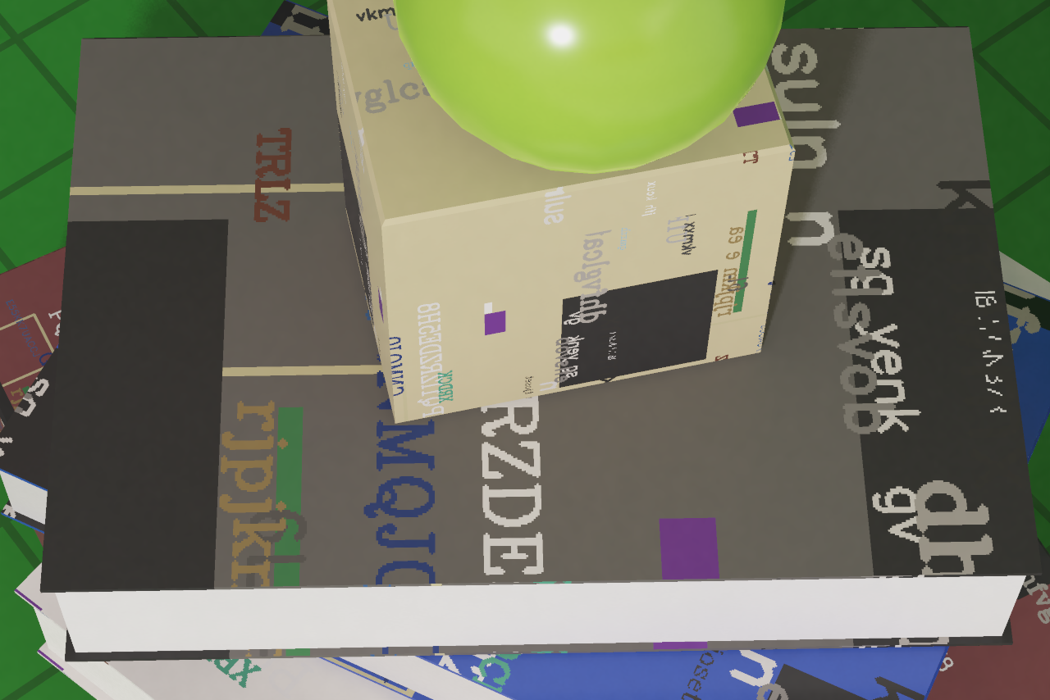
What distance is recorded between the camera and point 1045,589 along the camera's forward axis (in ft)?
1.873

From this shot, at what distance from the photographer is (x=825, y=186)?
1.698 feet

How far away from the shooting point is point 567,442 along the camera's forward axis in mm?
489

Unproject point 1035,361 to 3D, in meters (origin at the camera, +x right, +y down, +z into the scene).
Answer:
(0.104, 0.002, 0.535)

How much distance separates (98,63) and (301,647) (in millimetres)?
126

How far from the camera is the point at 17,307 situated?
60.4cm

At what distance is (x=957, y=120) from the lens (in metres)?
0.526

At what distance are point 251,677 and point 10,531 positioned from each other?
15.5 cm

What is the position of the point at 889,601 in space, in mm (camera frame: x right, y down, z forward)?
(68, 47, 489)

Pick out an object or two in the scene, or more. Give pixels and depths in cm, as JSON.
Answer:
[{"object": "box", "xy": [542, 244], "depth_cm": 44.7}]

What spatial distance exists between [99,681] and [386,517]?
0.103 meters

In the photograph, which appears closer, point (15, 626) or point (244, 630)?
point (244, 630)

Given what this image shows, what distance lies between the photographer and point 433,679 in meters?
0.513

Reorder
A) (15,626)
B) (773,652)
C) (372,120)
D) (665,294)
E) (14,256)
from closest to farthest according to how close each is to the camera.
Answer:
(372,120)
(665,294)
(773,652)
(15,626)
(14,256)

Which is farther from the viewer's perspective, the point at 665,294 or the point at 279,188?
the point at 279,188

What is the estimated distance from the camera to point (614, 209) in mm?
443

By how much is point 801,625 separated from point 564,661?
0.149 feet

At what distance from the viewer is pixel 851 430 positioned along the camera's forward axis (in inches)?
19.31
